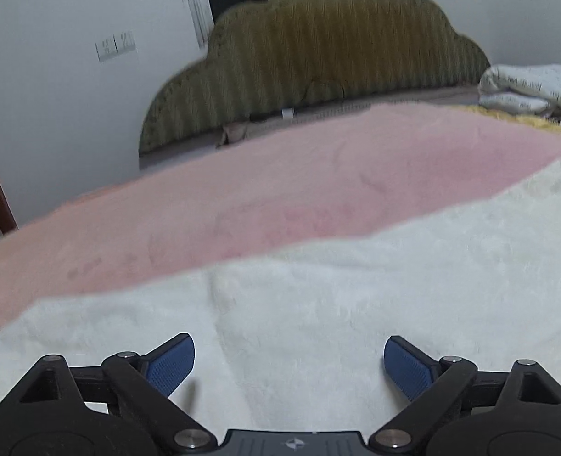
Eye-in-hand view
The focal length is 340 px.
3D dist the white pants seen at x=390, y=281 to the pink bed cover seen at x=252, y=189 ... 26 cm
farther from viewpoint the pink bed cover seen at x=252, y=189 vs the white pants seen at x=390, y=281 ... The pink bed cover
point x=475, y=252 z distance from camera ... 20 cm
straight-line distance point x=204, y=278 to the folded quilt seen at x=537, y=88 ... 94 cm
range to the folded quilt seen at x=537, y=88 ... 66 cm
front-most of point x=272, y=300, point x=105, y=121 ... Point x=272, y=300
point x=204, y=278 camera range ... 22 cm
